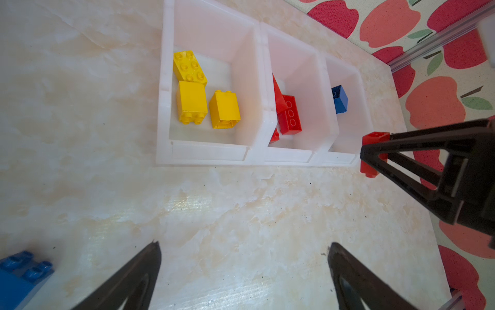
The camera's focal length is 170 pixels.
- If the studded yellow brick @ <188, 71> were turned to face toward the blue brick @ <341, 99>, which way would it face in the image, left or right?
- Right.
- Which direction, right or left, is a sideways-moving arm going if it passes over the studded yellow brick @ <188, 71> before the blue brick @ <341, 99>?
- Right.
